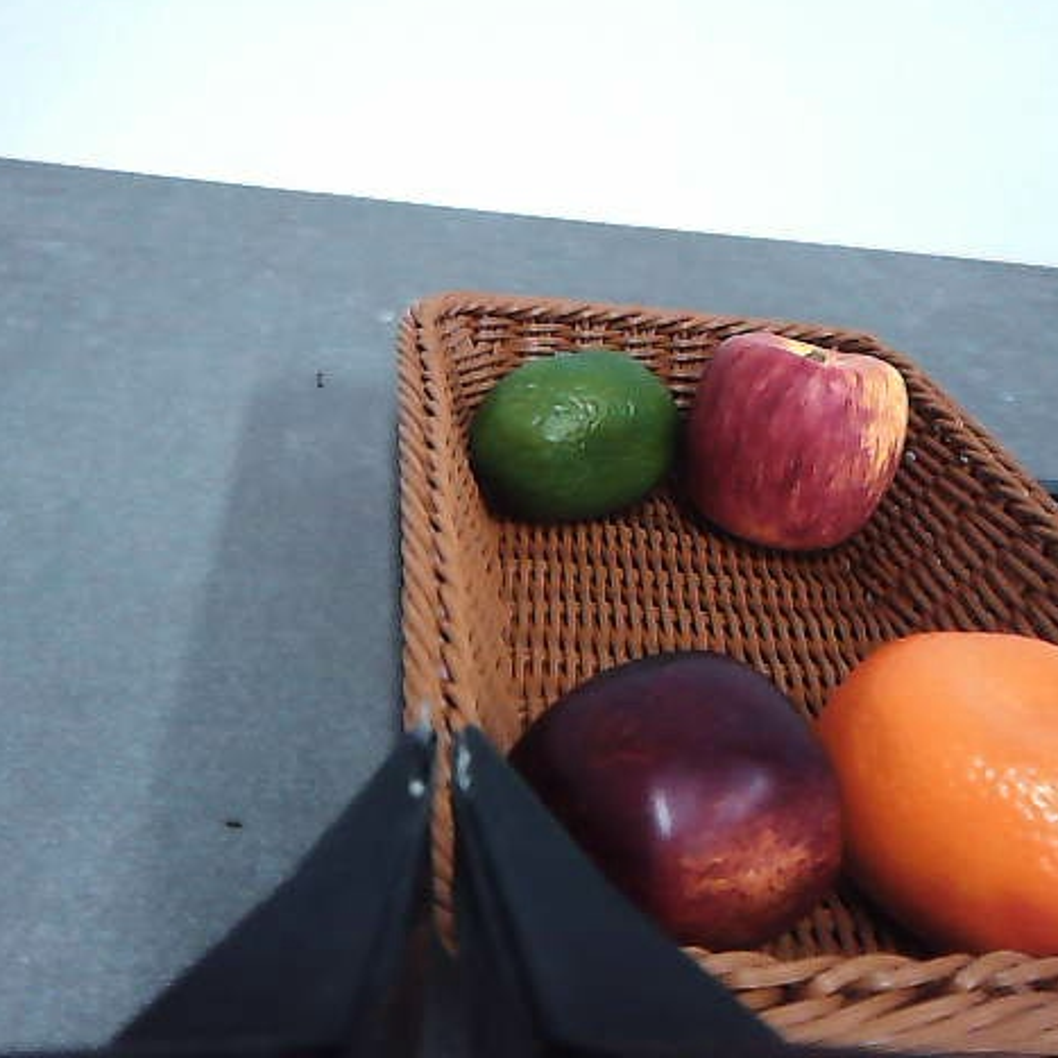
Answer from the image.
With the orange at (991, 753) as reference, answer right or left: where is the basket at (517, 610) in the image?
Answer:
Left
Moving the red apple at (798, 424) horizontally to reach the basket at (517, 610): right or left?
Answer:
Left
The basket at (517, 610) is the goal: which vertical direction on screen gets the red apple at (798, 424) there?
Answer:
Down
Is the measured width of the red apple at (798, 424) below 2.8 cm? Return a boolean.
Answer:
False
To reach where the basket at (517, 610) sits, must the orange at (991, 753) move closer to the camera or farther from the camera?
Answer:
Farther
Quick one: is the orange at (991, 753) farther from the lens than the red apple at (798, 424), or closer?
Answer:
Closer
